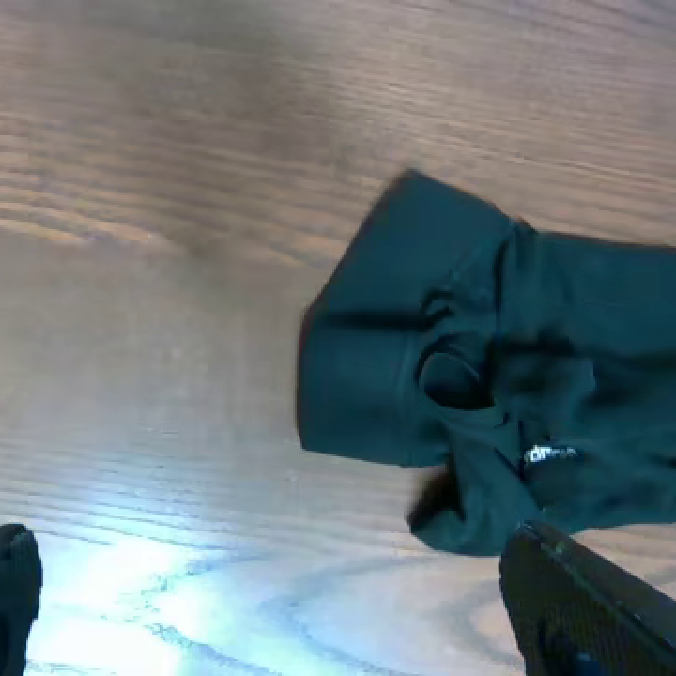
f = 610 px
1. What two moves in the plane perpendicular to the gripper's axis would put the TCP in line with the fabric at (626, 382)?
right 9.5 in, down 5.4 in
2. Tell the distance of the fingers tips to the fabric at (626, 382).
15.7 in
